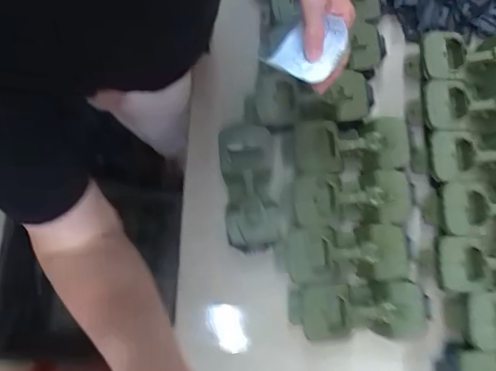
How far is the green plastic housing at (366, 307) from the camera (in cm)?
60.7
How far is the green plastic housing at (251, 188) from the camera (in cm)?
61.9
